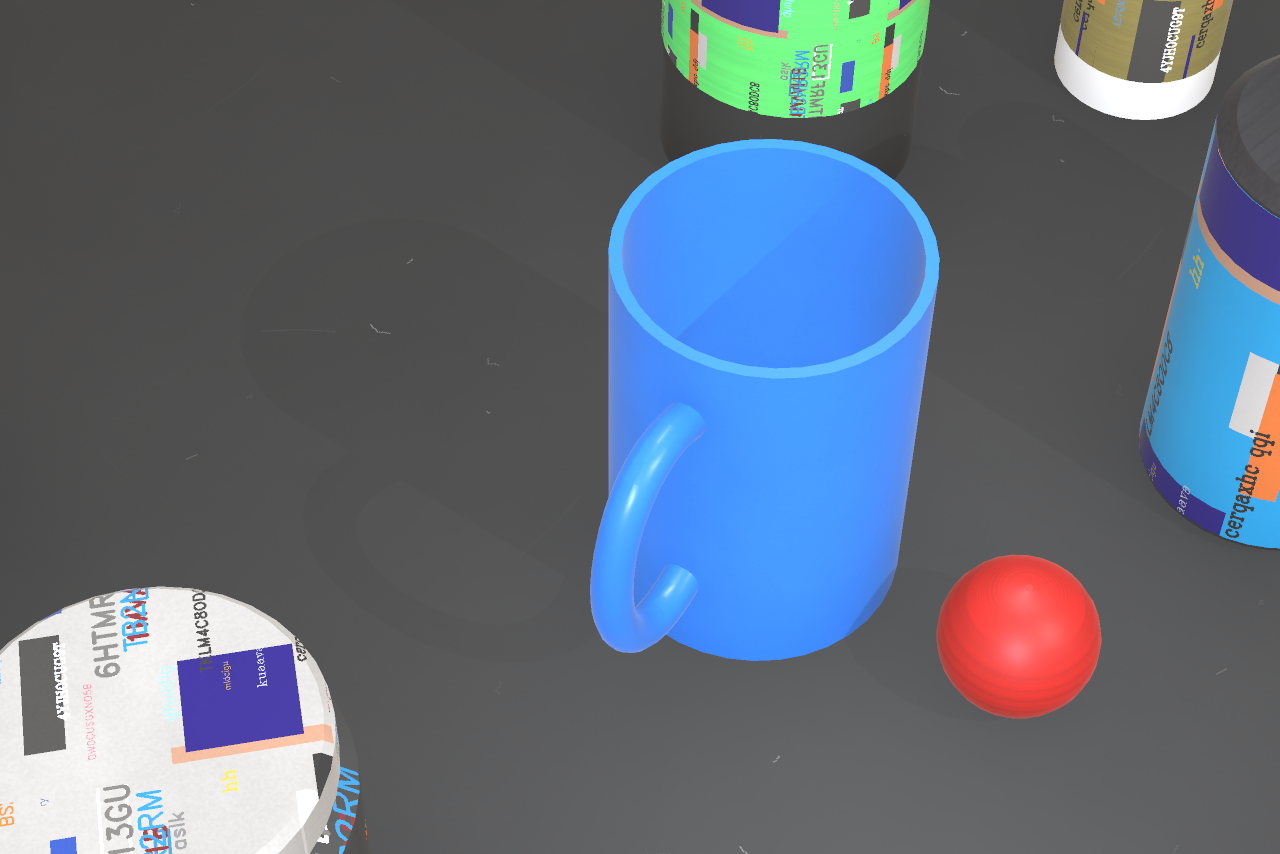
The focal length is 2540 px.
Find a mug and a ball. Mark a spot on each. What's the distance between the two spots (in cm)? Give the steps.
Mug: at (753, 444), depth ≈ 57.5 cm
Ball: at (1018, 636), depth ≈ 60.1 cm
Difference across the image ≈ 7.8 cm
Depth difference = 60.1 − 57.5 = 2.6 cm
Straight-line distance = √(difference across the image² + depth difference²) = √(7.8² + 2.6²) = 8.2 cm
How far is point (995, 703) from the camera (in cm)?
61.0
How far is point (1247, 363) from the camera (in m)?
0.613
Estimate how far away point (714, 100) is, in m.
0.715
